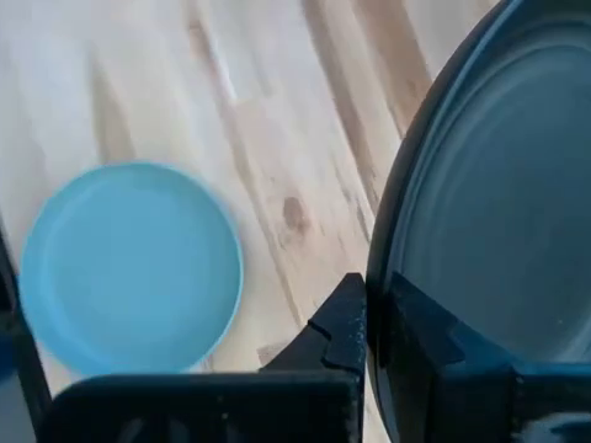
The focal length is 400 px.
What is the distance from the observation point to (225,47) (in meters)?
0.366

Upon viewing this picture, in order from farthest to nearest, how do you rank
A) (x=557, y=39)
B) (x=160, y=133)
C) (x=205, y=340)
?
(x=160, y=133)
(x=205, y=340)
(x=557, y=39)

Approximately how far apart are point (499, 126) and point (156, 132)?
31.4 cm

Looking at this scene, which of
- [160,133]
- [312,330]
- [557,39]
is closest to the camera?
[312,330]

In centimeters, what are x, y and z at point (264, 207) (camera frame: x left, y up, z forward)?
(2.6, 1.2, 35.4)

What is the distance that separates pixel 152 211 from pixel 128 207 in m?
0.021

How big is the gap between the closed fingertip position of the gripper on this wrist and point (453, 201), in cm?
4.0

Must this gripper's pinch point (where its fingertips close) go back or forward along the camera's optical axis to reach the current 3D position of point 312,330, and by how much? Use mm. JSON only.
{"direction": "back", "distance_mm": 36}

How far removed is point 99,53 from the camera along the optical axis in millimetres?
379

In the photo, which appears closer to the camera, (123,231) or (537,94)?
(537,94)

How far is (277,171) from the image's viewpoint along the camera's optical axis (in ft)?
1.163

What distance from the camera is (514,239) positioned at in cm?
13.5

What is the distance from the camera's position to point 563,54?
122 millimetres

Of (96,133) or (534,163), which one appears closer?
(534,163)

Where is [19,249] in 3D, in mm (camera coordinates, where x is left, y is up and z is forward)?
(243, -25, 376)

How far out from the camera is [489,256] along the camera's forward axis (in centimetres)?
13.2

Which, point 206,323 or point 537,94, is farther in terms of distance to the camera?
point 206,323

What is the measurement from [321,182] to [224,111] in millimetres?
108

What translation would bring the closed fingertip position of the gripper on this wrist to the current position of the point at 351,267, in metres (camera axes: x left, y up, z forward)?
(-0.027, -0.021, 0.235)

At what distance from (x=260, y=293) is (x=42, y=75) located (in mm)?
280

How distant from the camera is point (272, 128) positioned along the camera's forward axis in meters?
0.357

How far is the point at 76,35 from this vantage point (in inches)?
15.07

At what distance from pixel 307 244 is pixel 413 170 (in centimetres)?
25.6

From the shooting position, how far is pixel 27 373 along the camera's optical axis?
367mm

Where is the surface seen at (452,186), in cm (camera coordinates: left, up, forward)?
(-4.9, 1.1, 12.0)

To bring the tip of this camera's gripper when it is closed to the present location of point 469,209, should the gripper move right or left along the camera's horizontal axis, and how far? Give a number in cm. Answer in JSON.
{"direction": "right", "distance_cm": 3.5}

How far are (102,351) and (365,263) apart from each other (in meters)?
0.238
